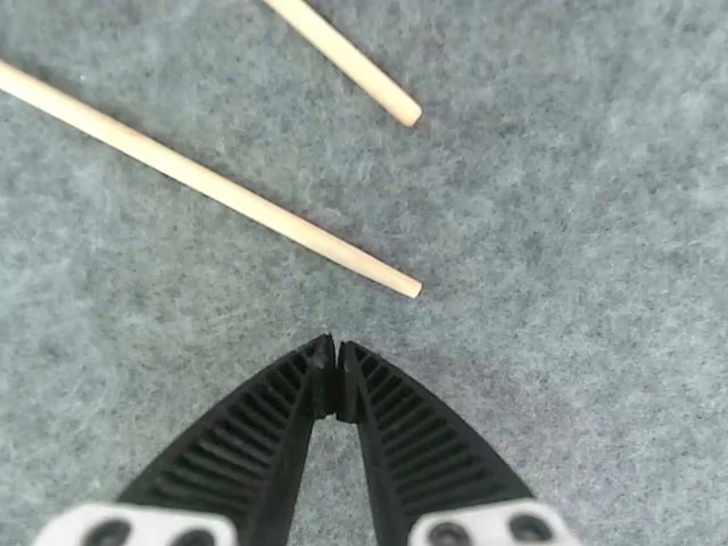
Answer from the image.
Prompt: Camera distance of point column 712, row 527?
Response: 15.9 cm

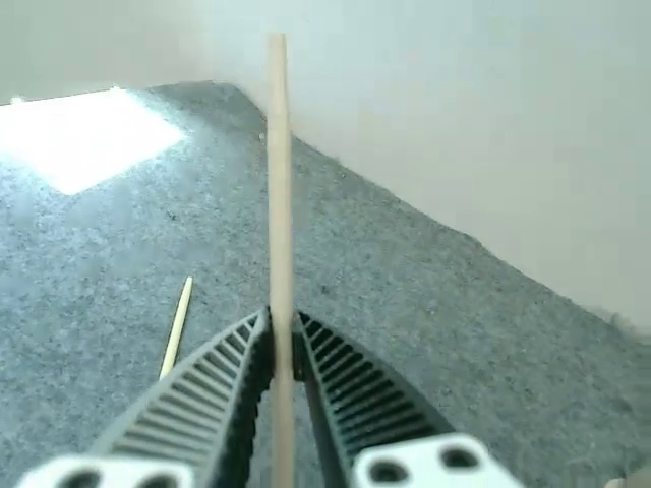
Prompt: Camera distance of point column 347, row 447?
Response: 8.2 cm

